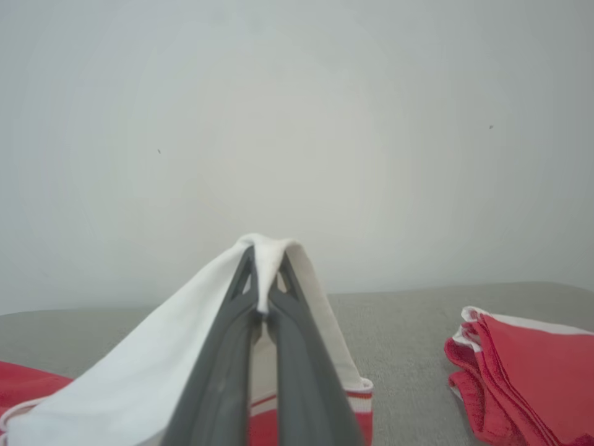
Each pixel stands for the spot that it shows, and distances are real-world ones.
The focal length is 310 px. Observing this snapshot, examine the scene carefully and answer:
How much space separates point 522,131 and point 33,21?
0.730 metres

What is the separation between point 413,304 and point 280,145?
0.955 feet

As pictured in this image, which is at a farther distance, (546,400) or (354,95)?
(354,95)

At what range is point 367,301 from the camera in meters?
0.428

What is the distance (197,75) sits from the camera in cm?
42.5

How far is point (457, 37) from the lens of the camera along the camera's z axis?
1.359ft

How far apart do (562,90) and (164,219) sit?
2.025 feet

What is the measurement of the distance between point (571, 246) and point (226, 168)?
0.565 m

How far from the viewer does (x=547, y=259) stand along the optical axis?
0.514 m

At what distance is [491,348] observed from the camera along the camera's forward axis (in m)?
0.249

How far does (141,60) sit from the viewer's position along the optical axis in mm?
417

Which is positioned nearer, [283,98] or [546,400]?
[546,400]

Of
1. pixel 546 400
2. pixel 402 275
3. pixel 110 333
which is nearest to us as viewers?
pixel 546 400

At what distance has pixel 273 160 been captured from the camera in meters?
0.466

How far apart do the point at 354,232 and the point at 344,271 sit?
0.235 ft

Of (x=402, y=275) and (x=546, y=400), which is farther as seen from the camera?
(x=402, y=275)

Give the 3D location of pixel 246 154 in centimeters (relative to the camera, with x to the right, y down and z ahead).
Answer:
(-7.7, -10.5, 46.2)

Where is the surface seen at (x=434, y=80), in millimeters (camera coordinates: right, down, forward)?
(192, -199, 433)

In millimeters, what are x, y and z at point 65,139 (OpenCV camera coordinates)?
(-371, -134, 454)

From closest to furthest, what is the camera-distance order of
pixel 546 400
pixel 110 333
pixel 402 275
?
pixel 546 400
pixel 110 333
pixel 402 275

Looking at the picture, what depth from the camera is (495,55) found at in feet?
1.376

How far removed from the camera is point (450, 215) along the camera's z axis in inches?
19.47

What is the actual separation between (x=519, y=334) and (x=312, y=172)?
316 millimetres
